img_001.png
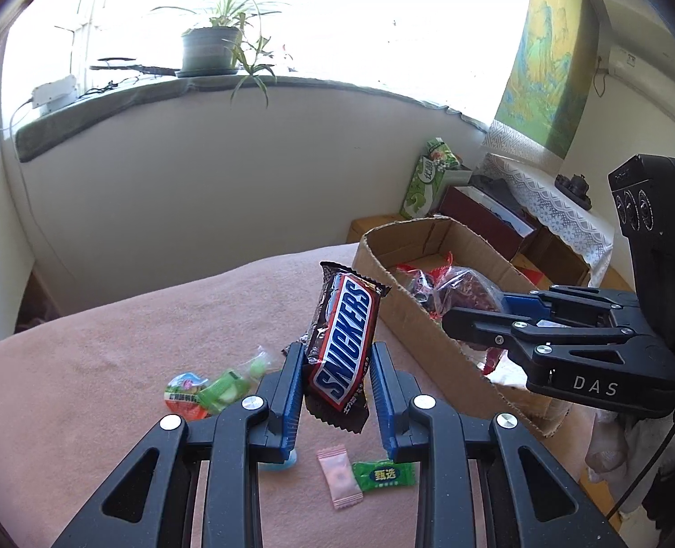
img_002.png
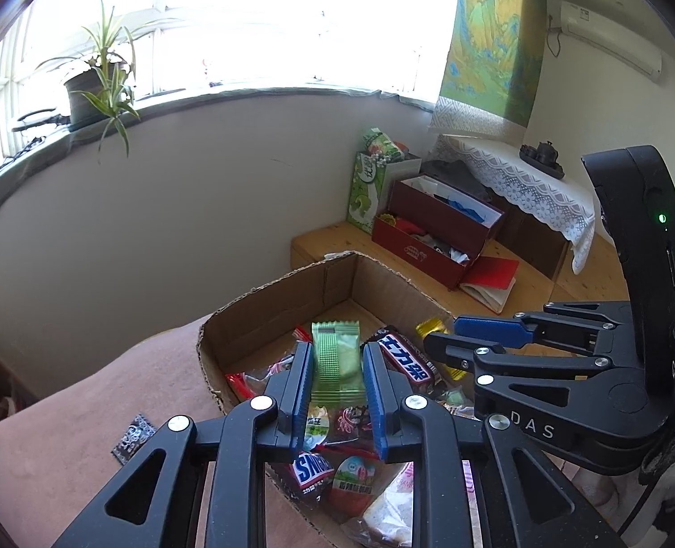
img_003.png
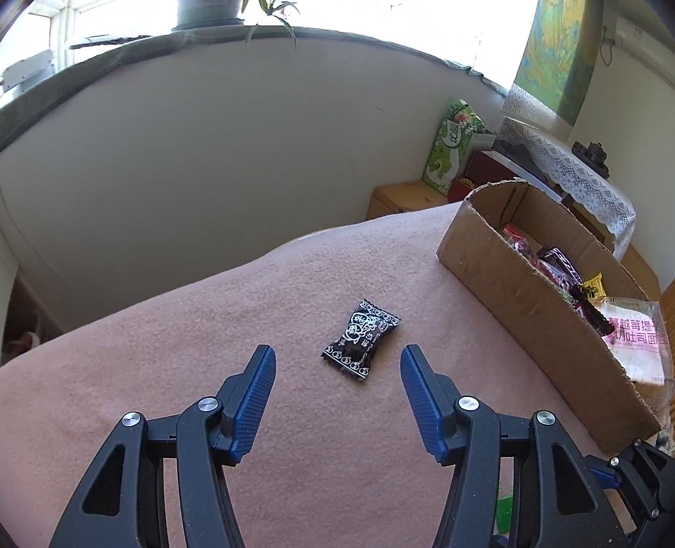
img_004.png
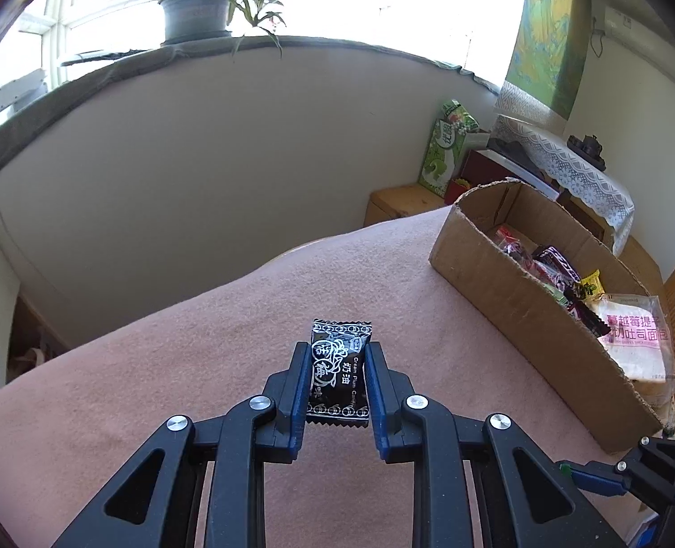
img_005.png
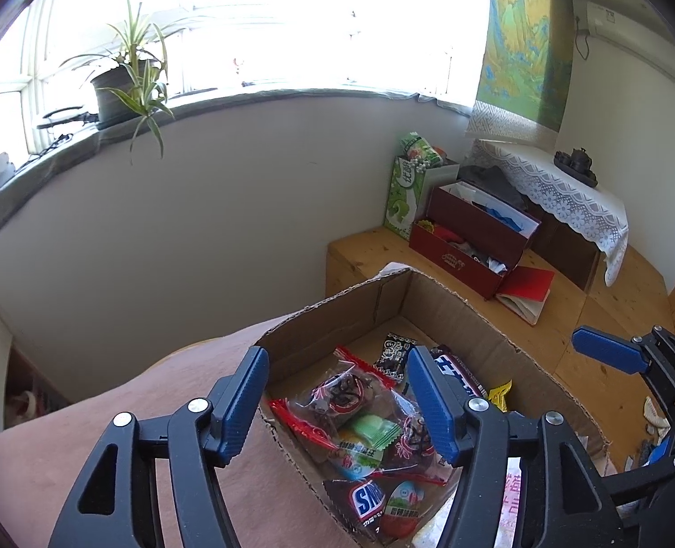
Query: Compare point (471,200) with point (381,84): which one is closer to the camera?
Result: point (471,200)
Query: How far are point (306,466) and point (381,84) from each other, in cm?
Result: 180.9
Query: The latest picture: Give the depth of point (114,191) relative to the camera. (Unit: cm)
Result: 37.2
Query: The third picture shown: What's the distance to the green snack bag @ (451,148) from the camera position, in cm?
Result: 74.7
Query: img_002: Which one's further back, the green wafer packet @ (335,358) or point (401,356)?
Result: point (401,356)
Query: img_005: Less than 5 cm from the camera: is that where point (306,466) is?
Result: no
